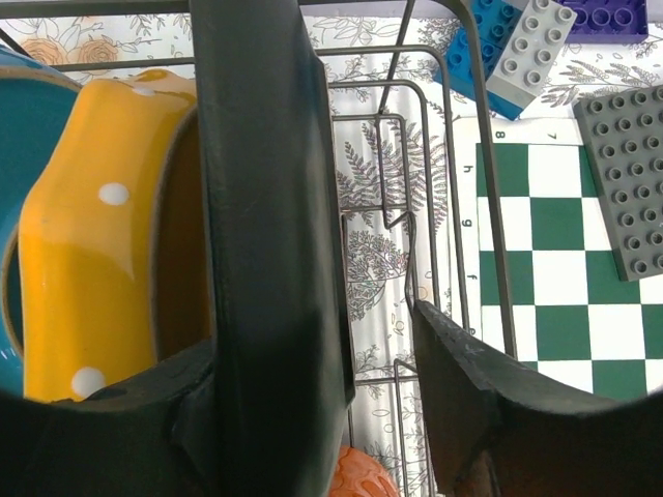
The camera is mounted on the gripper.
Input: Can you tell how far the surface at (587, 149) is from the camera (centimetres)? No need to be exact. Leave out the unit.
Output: 30
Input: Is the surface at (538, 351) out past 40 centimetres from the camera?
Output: no
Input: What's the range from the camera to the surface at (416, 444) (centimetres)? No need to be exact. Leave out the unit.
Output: 29
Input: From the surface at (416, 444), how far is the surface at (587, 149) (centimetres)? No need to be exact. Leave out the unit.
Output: 23
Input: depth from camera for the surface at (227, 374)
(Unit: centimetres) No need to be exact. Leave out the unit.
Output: 9
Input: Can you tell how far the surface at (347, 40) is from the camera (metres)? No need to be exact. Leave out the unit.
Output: 0.31
